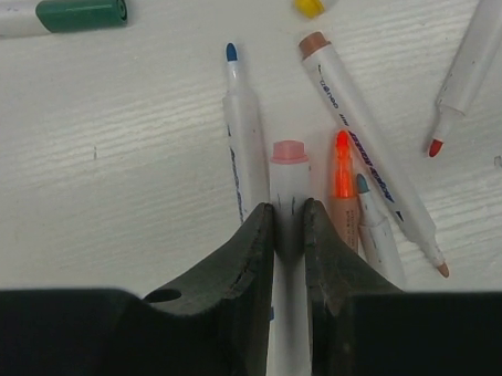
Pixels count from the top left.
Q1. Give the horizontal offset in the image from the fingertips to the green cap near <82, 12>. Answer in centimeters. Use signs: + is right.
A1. -7.9

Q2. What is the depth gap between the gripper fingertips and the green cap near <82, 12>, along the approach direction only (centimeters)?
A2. 6.6

